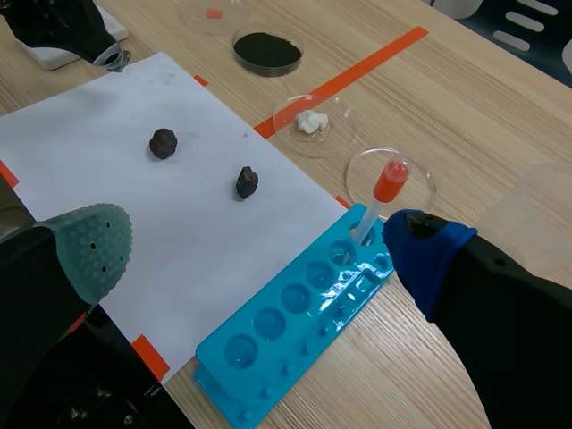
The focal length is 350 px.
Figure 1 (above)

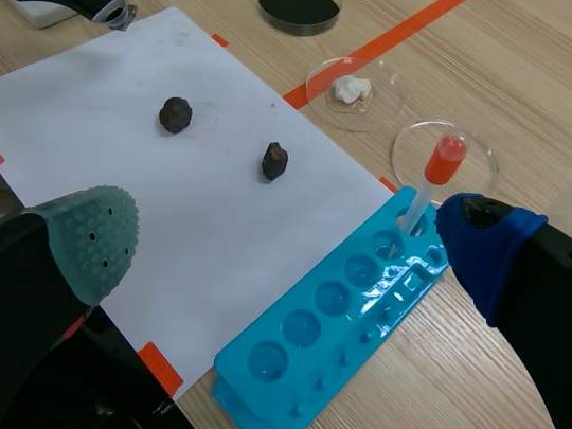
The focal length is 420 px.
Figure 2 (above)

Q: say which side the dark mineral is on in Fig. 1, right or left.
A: left
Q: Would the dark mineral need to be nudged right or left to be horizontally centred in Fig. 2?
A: right
